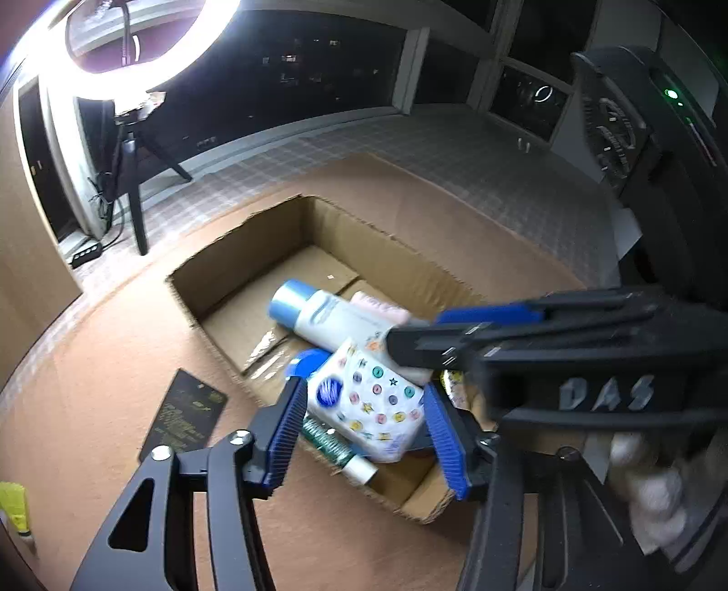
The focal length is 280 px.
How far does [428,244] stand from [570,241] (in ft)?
1.238

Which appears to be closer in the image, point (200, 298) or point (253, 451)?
point (253, 451)

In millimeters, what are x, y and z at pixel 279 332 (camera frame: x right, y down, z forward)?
(-77, 22, 246)

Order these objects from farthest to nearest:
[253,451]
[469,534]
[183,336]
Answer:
[183,336] > [469,534] > [253,451]

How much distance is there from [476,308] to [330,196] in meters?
0.322

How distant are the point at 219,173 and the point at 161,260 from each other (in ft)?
0.752

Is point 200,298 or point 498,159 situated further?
point 498,159

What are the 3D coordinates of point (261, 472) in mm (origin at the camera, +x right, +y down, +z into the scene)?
(-29, 46, 65)

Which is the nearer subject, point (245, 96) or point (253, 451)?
point (253, 451)

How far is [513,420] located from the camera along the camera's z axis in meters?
0.049

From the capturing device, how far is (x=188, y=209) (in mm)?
351

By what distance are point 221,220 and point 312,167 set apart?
0.203m

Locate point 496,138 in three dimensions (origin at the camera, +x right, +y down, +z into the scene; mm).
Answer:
(505, -650, 843)

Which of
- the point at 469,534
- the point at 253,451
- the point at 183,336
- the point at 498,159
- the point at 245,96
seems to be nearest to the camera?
the point at 253,451

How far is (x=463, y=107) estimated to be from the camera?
3.653ft

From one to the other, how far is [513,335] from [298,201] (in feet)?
0.858

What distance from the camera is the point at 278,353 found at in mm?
235

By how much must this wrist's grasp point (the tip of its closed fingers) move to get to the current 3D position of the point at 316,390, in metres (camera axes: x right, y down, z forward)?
(-0.031, 0.019, 0.047)

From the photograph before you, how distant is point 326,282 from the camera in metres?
0.286

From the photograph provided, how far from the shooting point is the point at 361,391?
0.589ft

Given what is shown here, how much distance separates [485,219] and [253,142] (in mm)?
483

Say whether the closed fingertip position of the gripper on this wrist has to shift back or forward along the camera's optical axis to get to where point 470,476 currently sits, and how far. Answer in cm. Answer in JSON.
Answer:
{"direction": "back", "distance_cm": 7.1}

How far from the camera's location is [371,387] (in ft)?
0.597

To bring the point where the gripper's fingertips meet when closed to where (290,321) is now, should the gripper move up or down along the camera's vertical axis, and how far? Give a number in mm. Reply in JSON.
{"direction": "up", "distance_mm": 24}

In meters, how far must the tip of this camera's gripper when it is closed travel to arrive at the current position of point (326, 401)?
0.056

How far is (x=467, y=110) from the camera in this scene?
1.101m

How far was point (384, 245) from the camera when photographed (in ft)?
0.837
